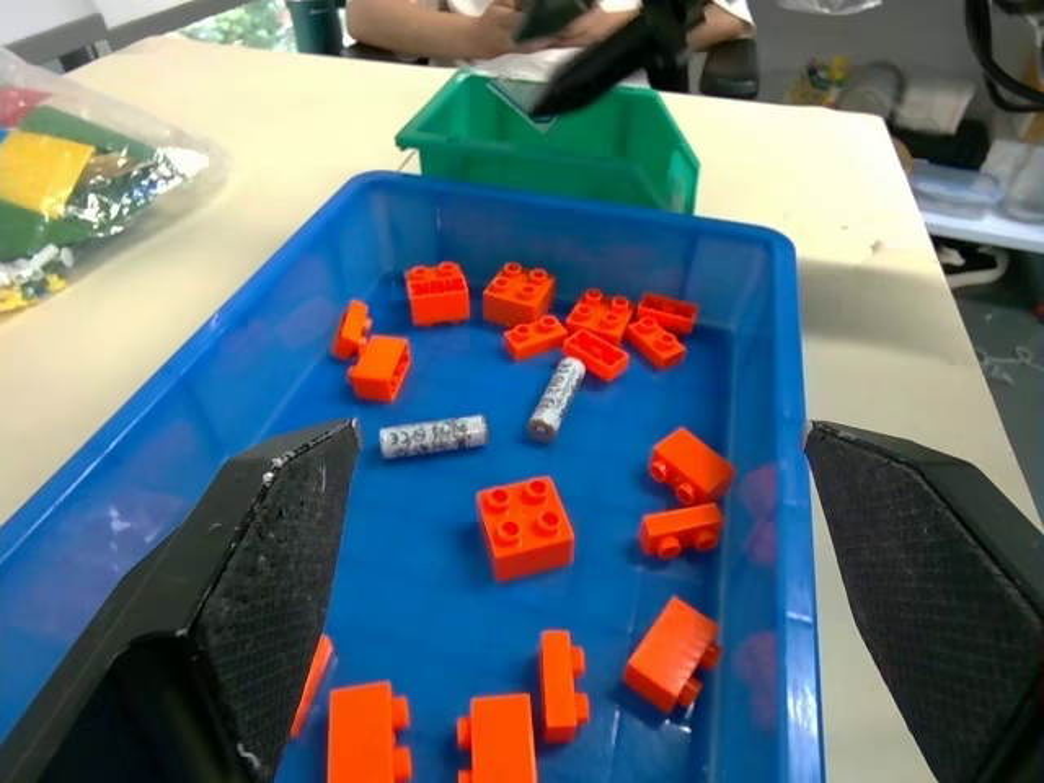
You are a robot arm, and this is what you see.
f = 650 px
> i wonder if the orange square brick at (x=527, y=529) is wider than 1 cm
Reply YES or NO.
YES.
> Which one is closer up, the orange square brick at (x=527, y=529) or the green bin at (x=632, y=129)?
orange square brick
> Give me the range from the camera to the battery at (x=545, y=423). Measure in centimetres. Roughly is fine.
29
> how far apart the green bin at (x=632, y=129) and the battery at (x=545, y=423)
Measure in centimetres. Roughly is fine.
26
